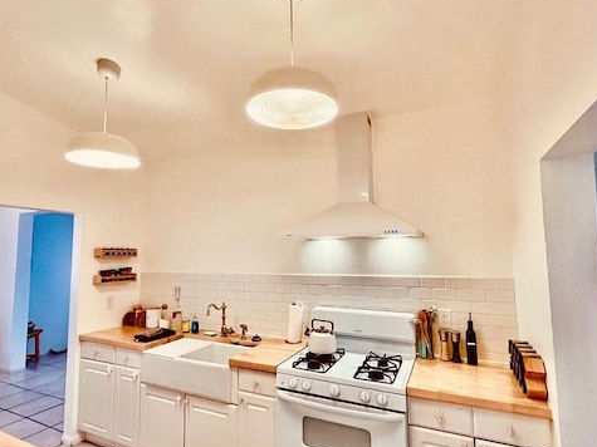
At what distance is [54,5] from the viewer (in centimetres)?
169

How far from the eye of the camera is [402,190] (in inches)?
100

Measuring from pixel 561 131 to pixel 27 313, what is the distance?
6179 mm

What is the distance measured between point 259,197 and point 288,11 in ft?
5.37

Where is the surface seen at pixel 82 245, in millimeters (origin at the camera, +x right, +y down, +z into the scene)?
(-2010, 210, 2944)

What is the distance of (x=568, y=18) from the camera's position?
1163 mm

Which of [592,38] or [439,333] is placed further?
[439,333]

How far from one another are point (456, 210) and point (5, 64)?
10.7 ft

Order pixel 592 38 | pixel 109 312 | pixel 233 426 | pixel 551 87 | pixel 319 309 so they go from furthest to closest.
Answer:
pixel 109 312 > pixel 319 309 > pixel 233 426 > pixel 551 87 > pixel 592 38

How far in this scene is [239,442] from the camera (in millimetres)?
2117

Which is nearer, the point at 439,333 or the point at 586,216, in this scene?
the point at 586,216

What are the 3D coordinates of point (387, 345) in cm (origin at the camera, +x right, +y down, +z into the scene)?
(66, 91, 237)

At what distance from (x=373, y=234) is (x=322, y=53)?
1.16 meters

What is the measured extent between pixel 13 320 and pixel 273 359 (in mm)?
4489

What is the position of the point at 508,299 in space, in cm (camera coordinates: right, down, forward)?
(140, 51, 218)

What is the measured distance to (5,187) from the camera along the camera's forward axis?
2.42 meters

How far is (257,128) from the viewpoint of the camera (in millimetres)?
2877

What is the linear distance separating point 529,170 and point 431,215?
811 millimetres

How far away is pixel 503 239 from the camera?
223 cm

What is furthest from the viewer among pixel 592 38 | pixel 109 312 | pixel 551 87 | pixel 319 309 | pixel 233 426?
pixel 109 312

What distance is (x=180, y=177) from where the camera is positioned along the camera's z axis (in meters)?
3.45

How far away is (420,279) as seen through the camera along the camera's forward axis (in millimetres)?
2397

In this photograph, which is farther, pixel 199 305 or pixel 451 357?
pixel 199 305
